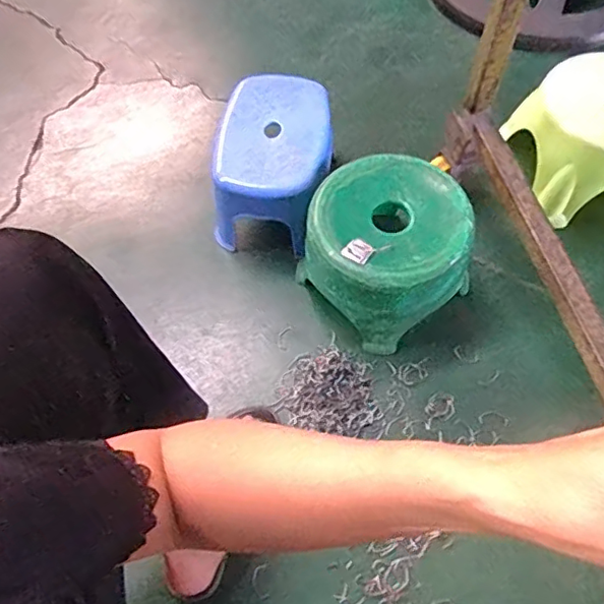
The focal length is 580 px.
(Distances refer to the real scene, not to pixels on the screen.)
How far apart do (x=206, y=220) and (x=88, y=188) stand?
21.6 centimetres

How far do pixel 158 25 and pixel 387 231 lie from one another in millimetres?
783

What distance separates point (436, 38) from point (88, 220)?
2.651ft

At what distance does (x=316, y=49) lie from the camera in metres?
1.207

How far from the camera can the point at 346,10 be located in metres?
1.255

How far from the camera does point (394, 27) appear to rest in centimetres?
123.6

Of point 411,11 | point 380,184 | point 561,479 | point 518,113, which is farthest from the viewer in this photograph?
point 411,11

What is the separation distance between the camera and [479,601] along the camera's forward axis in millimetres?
673

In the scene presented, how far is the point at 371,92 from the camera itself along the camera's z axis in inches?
43.29

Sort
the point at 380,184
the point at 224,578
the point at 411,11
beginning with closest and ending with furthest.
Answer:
1. the point at 224,578
2. the point at 380,184
3. the point at 411,11

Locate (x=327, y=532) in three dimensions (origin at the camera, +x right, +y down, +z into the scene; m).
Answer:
(0.013, 0.116, 0.292)

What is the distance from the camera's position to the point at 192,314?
0.856 meters

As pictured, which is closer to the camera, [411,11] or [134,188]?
[134,188]

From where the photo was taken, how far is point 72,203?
3.136 ft

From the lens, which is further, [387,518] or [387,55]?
[387,55]

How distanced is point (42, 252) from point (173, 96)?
76.6cm

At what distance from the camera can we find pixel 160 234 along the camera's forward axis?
93.3cm

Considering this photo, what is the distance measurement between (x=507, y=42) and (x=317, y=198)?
31.0 centimetres

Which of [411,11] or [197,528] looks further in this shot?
[411,11]

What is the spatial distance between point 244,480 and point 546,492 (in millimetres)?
147

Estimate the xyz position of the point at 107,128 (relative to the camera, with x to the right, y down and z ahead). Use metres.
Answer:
(-0.358, -0.318, 1.062)

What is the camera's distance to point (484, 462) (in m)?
0.234

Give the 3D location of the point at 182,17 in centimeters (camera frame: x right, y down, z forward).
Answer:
(-25.2, -59.8, 121.8)
